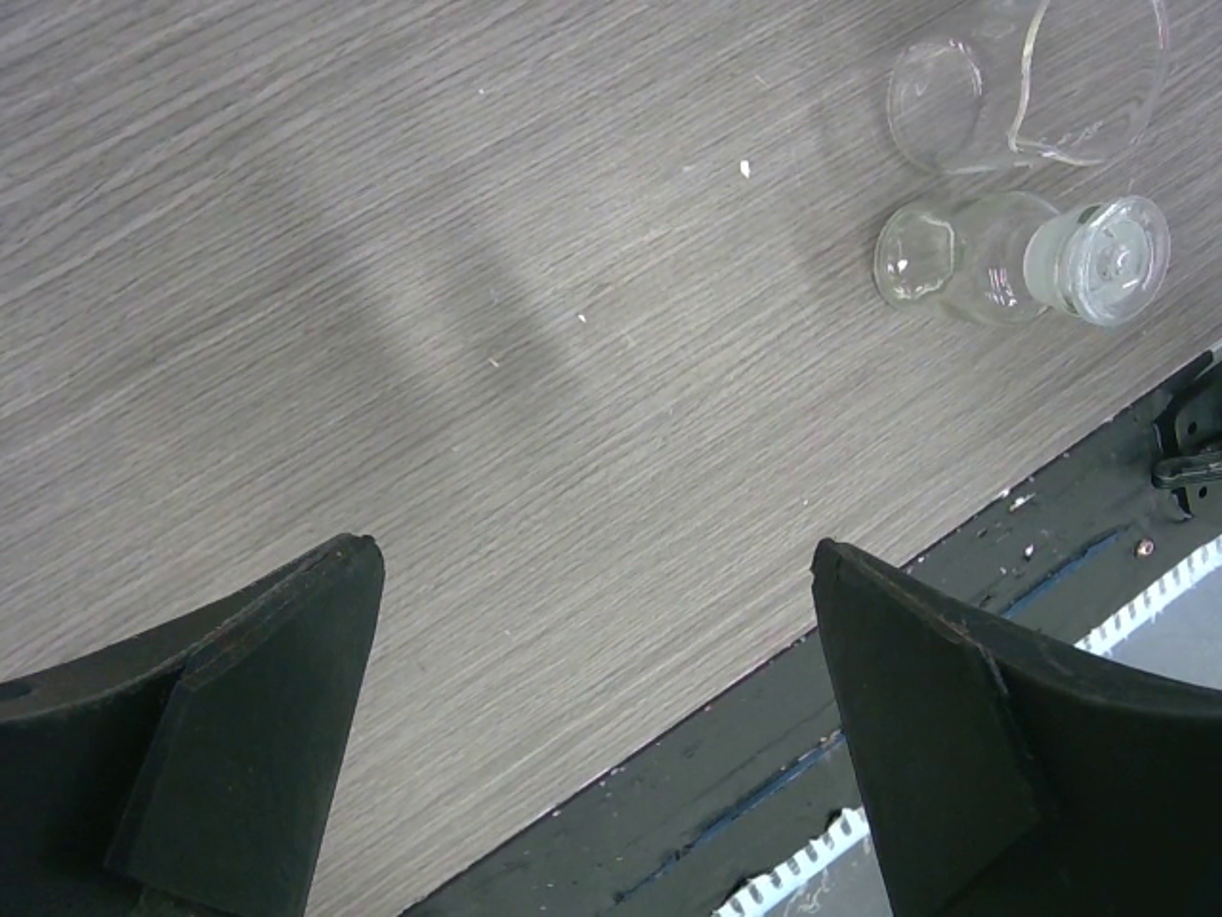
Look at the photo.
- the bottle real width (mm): 42
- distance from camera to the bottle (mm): 246
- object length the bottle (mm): 96
